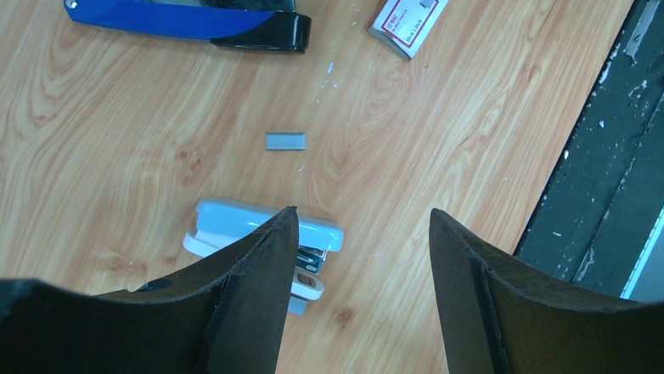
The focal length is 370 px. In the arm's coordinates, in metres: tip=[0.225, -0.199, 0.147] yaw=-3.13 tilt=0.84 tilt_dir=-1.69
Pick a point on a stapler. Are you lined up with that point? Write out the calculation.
Stapler: pixel (246, 19)
Spot straight below the gripper: (337, 184)
Gap right in the image ≈ -0.063 m
Gap up in the image ≈ 0.113 m
Image right, in the arm's axes = (cos(yaw), sin(yaw)) = (cos(-3.13), sin(-3.13)) = (-1.000, -0.012)
Image up, in the arm's axes = (-sin(yaw), cos(yaw)) = (0.012, -1.000)
Move = gap right × image right + gap up × image up = -0.063 × (-1.000, -0.012) + 0.113 × (0.012, -1.000) = (0.064, -0.112) m
Goal = tip + move = (0.225, -0.199) + (0.064, -0.112) = (0.289, -0.311) m
Distance to move = √(0.064² + (-0.112)²) = 0.129 m
Lined up (within 0.02 m)? 0.129 ≥ 0.02, so no
